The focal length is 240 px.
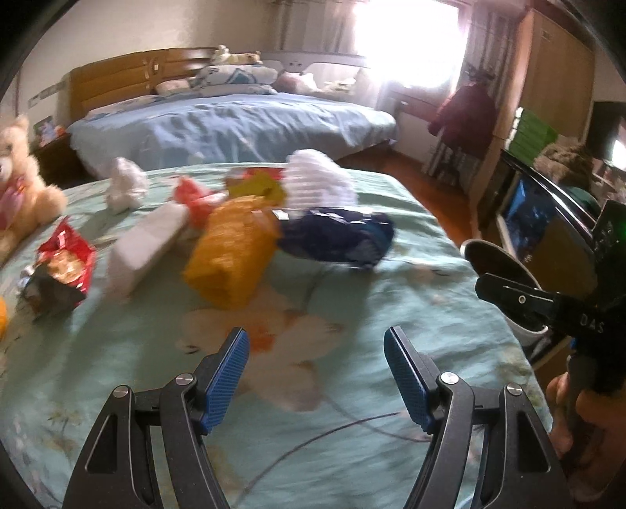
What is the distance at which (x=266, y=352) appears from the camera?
149mm

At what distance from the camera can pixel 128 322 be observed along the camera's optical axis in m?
0.139

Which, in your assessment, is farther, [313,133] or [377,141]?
[377,141]

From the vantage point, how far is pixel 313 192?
0.192 m

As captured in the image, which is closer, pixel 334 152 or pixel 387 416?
pixel 387 416

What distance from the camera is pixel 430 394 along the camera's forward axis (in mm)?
66

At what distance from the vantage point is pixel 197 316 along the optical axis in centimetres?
15.8

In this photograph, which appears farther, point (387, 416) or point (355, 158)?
point (355, 158)

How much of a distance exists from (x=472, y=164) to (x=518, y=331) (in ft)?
7.684

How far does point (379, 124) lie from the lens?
1.238 m

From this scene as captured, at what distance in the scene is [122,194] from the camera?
209 mm

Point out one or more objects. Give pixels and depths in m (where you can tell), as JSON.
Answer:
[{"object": "dark blue bag", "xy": [337, 237], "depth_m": 0.172}, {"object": "green flowered bedspread", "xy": [391, 298], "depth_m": 0.203}, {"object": "white box", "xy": [145, 247], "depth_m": 0.140}, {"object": "blue sheet", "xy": [235, 125], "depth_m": 0.474}, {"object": "teddy bear", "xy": [20, 184]}, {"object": "yellow bag", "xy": [229, 255], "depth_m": 0.140}]

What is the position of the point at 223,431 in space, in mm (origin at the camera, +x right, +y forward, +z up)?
(-53, 107, -92)

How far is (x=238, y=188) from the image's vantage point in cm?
20.4

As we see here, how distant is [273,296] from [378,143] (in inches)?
58.40

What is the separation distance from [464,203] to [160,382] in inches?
90.74

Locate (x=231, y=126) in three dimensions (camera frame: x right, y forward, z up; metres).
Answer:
(-0.199, 0.464, 0.329)

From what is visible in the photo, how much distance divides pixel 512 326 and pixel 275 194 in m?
0.305
